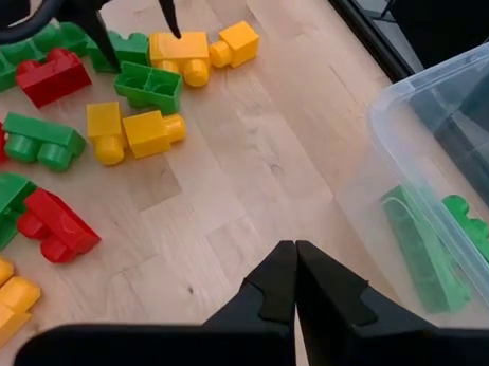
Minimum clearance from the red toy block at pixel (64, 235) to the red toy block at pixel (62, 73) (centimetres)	11.1
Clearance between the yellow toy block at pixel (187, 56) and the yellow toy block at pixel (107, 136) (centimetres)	6.1
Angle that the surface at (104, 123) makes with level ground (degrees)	1
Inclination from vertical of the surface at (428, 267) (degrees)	4
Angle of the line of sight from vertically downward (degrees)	24
